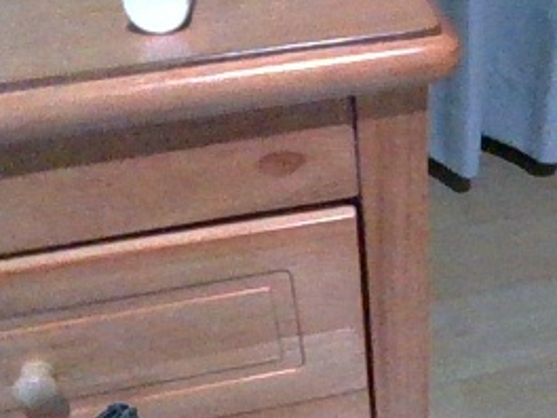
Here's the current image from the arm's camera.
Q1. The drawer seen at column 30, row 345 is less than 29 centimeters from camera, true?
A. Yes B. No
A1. B

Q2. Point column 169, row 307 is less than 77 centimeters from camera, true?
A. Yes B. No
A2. A

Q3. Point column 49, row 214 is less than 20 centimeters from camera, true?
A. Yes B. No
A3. B

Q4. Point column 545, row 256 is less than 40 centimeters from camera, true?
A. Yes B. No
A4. B

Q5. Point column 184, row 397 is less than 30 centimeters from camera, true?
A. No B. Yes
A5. A

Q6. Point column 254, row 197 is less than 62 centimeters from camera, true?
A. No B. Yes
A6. B

